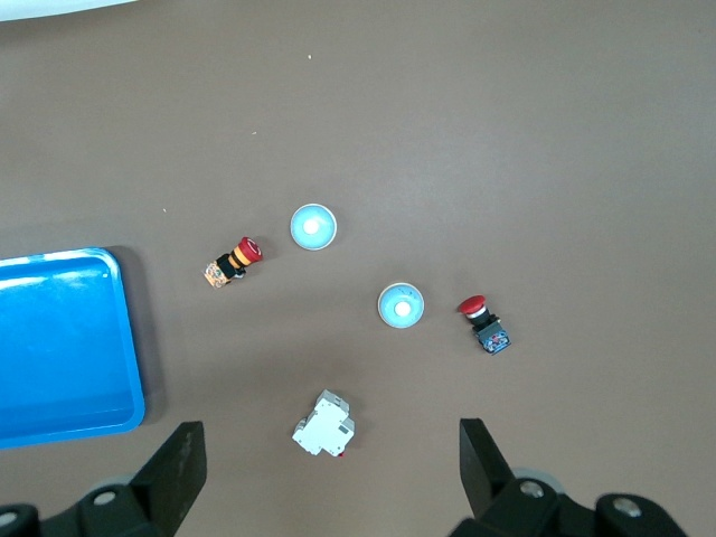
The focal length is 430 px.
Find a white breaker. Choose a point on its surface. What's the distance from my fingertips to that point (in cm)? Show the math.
Where the fingertips would meet: pixel (332, 427), depth: about 16.4 cm
White breaker: pixel (326, 425), depth: about 59.6 cm
Ahead = object depth - fingertip depth = 59.6 - 16.4 = 43.2 cm
Right of the fingertips: about -3.7 cm
Down from the fingertips: about 15.5 cm
Total distance = sqrt(ahead^2 + right^2 + down^2) = sqrt(43.2^2 + (-3.7)^2 + 15.5^2) = 46.0 cm
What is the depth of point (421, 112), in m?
0.591
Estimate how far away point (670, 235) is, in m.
0.599
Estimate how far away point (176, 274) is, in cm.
61.3
